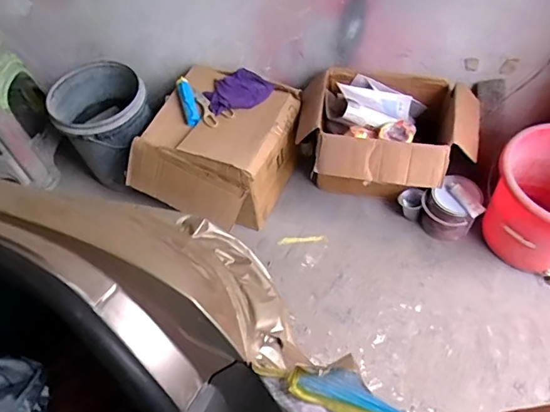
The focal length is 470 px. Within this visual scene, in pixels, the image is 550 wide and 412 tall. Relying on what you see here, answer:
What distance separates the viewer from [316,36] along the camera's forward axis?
155.9cm

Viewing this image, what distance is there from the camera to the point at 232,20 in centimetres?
155.1

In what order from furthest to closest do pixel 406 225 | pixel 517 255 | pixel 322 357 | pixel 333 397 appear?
pixel 406 225 > pixel 517 255 > pixel 322 357 > pixel 333 397

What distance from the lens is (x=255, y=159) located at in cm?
142.2

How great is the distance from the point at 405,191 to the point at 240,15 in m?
0.809

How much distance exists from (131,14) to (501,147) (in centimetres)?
138.0

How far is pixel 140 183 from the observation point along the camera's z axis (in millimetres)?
1590

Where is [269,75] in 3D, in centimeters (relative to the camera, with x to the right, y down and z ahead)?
(-2.2, -47.4, 169.3)

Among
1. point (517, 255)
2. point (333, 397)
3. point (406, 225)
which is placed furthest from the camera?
point (406, 225)

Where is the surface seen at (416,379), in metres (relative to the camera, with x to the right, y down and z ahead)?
(0.408, 0.498, 1.341)

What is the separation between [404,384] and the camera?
132.9 cm

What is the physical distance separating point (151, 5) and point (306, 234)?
95.0 cm

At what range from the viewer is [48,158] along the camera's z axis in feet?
5.808

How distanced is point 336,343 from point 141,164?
2.744 ft

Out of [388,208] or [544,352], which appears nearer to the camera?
[544,352]

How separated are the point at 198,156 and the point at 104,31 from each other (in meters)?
0.664

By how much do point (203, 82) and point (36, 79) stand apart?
66.2 centimetres

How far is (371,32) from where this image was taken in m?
1.538

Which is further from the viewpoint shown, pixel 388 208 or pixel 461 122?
pixel 388 208

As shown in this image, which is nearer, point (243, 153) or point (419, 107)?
point (243, 153)

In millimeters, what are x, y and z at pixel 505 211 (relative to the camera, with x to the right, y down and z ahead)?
(650, 17, 1315)

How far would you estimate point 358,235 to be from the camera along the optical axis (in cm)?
166.1

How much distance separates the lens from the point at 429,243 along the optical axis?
5.216ft
